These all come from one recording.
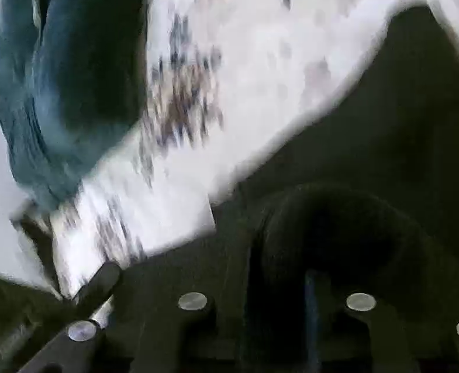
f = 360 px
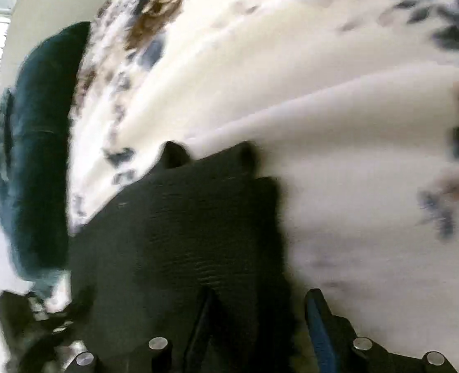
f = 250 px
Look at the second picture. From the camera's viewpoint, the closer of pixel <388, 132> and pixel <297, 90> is pixel <388, 132>.
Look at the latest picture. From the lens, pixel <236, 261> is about 14.8 centimeters away.
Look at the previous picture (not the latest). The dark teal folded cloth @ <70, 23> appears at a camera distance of 51.8 centimeters.
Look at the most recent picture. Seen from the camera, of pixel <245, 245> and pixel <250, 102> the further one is pixel <250, 102>.
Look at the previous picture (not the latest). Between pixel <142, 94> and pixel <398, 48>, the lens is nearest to pixel <398, 48>.
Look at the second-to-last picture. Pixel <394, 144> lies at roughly 21.5 centimeters from the camera.
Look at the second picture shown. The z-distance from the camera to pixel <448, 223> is 9.4 centimeters.
